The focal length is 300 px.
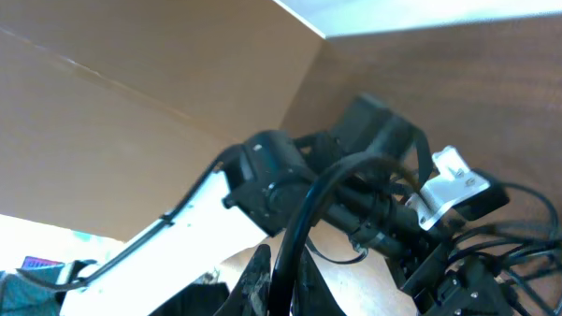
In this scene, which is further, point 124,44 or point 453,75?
point 124,44

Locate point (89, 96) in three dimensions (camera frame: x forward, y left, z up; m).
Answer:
(0.732, 0.465, 0.149)

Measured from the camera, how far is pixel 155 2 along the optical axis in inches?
28.98

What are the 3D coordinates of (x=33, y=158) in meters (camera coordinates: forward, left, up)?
(0.715, 0.588, -0.001)

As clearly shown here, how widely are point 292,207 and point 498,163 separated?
350mm

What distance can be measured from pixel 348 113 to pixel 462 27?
0.44m

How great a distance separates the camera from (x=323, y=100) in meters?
0.82

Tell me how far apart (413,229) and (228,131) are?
2.317ft

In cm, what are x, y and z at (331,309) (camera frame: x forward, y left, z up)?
(5.8, -1.0, -2.9)

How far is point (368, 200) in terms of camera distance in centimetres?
26.5

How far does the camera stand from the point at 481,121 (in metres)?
0.45

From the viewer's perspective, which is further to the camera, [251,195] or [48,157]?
[48,157]

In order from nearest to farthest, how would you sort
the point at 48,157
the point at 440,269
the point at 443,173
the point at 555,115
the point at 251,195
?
the point at 251,195, the point at 440,269, the point at 443,173, the point at 555,115, the point at 48,157

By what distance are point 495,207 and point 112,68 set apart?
0.81 meters

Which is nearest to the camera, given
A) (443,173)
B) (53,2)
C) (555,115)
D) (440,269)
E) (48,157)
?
(440,269)

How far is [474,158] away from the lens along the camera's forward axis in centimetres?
44.4

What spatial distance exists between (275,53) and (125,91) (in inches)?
16.77

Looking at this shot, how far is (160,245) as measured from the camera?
24.4 cm

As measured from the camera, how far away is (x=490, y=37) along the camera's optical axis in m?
0.49

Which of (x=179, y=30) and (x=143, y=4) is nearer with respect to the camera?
(x=143, y=4)

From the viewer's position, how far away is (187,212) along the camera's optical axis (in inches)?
9.71

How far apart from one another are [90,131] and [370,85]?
69.0cm

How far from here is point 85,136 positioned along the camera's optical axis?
0.75m
